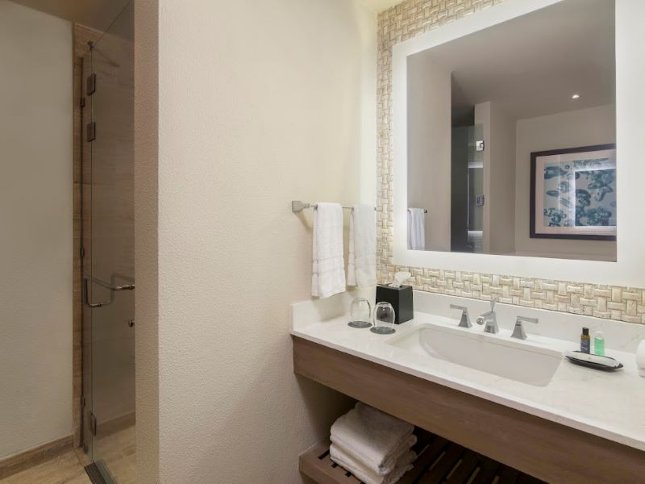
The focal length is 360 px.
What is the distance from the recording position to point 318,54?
59.3 inches

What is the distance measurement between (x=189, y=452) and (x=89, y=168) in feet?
4.97

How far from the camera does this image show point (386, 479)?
127cm

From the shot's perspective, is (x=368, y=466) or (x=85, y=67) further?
(x=85, y=67)

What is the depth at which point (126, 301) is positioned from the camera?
1486mm

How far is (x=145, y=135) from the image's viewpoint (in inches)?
43.8

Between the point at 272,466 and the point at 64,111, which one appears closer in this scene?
the point at 272,466

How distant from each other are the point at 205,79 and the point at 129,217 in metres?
0.64

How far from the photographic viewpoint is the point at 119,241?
5.06ft

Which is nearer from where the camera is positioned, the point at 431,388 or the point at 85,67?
the point at 431,388

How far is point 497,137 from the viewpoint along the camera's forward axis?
143 centimetres

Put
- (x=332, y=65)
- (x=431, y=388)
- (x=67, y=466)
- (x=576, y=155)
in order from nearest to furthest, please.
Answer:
(x=431, y=388) < (x=576, y=155) < (x=332, y=65) < (x=67, y=466)

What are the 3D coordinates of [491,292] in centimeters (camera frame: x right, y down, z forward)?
(69, 21, 143)

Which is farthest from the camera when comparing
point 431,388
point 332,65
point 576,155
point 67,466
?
point 67,466

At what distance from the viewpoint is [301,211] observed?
4.76 ft

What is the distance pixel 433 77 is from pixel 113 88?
142cm

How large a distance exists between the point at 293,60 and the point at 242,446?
1456 millimetres

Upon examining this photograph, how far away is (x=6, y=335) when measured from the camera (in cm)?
181

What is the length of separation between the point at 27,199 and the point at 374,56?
6.19ft

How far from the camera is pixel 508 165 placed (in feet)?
4.57

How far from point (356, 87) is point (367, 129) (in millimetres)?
199

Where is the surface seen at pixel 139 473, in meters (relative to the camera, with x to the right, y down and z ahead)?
(-0.60, 0.75, 1.19)

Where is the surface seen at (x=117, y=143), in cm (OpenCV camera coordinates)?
(-88, -42, 156)
